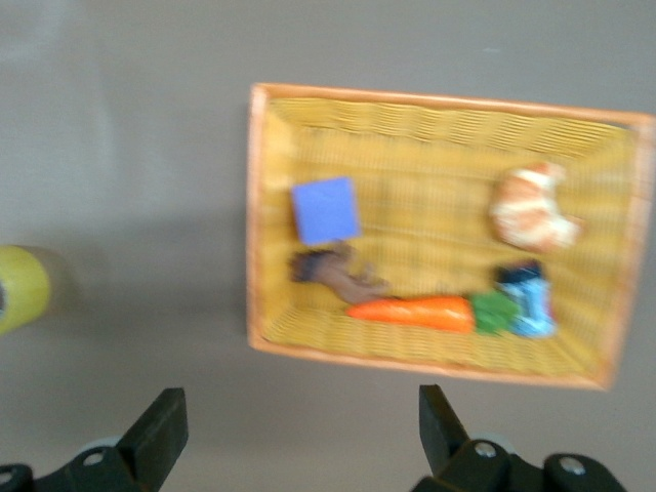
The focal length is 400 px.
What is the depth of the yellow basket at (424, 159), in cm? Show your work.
Real span ~ 28.4 cm
Edges: (431, 371), (455, 97)
Span in pixels = sqrt((455 - 431)**2 + (371 - 97)**2) = 275 px
Depth = focal length * real span / span in pixels = 400 * 28.4 / 275 = 41.3 cm
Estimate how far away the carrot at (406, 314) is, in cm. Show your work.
Real span ~ 14.3 cm
Edges: (347, 314), (473, 314)
Span in pixels = 473 - 347 = 126 px
Depth = focal length * real span / span in pixels = 400 * 14.3 / 126 = 45.4 cm
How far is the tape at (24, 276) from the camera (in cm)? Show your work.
Real span ~ 9.1 cm
Edges: (25, 250), (25, 323)
Span in pixels = 323 - 250 = 73 px
Depth = focal length * real span / span in pixels = 400 * 9.1 / 73 = 49.9 cm
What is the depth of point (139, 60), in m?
0.463
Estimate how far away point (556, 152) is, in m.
0.435
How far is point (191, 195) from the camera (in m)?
0.483
